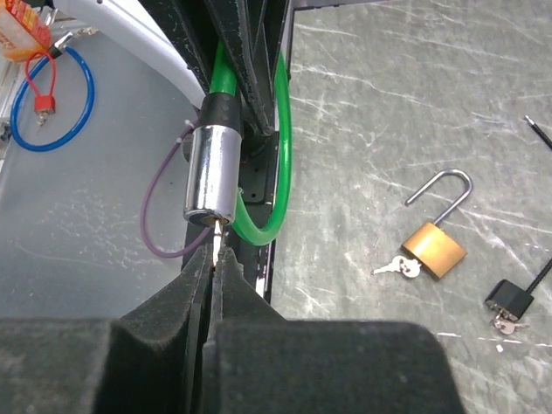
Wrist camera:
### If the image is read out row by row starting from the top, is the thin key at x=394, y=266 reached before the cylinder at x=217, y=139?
no

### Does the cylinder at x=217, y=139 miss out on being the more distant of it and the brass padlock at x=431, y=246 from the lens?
yes

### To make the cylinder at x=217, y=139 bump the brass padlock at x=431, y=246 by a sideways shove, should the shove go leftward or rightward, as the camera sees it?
rightward

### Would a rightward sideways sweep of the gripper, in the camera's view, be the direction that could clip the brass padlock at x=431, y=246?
yes

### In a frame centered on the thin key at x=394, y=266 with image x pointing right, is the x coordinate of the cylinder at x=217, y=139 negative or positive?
negative

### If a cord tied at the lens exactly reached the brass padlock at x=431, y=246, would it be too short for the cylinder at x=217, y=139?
no

